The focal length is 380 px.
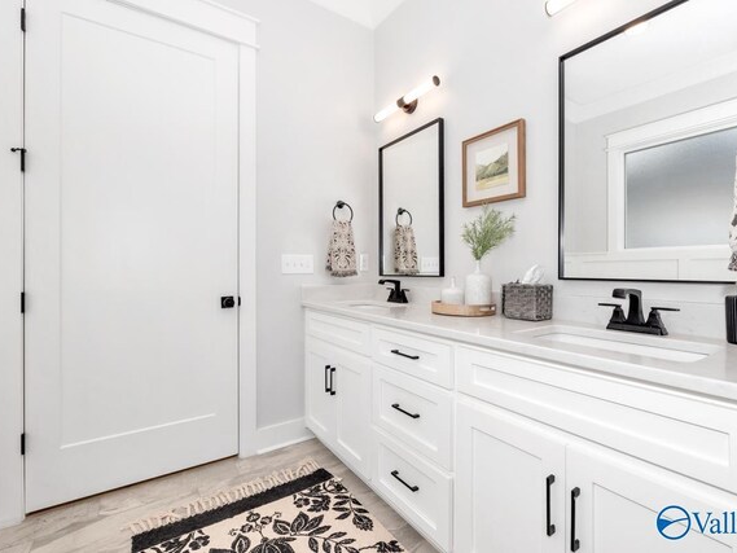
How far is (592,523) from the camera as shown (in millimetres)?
863

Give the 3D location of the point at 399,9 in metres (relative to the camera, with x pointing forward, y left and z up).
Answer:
(2.33, -0.19, 1.65)

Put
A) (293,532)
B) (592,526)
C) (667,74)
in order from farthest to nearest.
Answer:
1. (293,532)
2. (667,74)
3. (592,526)

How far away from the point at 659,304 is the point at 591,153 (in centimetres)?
59

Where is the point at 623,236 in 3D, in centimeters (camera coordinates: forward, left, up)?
(129, -89, 14)

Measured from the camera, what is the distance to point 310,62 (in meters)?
2.31

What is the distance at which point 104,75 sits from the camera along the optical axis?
1755 mm

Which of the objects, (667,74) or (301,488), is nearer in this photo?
(667,74)

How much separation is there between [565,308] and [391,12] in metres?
2.13

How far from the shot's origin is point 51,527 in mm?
1561

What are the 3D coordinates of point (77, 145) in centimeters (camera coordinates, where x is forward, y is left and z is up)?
(170, 129, 58)

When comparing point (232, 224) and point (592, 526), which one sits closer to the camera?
point (592, 526)

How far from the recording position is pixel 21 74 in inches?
62.7

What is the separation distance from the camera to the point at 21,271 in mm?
1597

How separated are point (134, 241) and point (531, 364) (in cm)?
180

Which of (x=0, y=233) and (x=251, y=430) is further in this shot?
(x=251, y=430)

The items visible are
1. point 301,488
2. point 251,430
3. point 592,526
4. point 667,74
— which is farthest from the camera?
point 251,430

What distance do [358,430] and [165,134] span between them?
1.71 metres

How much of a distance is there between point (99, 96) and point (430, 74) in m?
1.65

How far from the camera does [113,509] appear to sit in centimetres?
167

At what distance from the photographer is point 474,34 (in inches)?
72.0

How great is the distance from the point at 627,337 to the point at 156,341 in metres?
1.98

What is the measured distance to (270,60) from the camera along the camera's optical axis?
2.18 m
